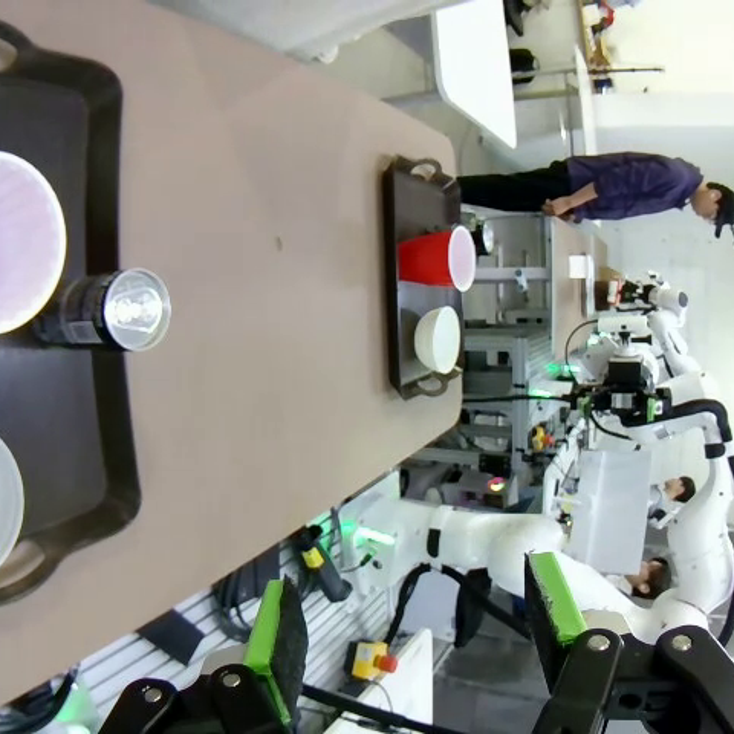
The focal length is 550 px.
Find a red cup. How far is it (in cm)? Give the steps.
Location: (439, 259)
Edges: (436, 233), (436, 285)
Size in the image = 285 - 233 = 52 px
True size ≈ 9.2 cm
Distance = focal length * true size / size in the image = 550 * 9.2 / 52 = 97.3 cm
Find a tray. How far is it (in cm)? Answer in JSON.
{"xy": [55, 404], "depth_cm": 41.6}
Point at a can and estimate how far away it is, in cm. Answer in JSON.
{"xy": [112, 305], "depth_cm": 35.9}
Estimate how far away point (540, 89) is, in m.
4.605
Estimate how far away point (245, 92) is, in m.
0.600
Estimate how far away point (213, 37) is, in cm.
52.2
